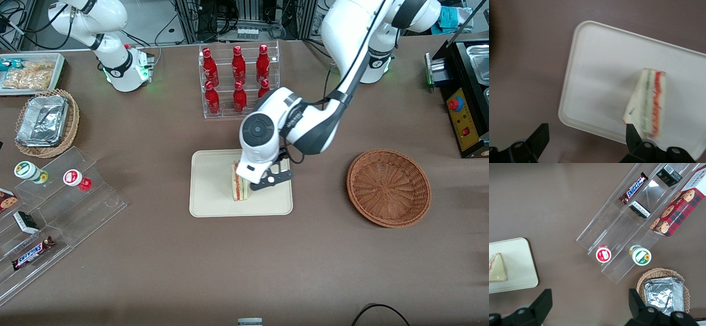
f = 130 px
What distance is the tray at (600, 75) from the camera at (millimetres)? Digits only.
311
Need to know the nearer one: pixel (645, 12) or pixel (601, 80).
pixel (645, 12)
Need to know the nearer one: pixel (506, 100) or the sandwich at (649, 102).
sandwich at (649, 102)
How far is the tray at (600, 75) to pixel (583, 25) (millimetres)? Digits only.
114
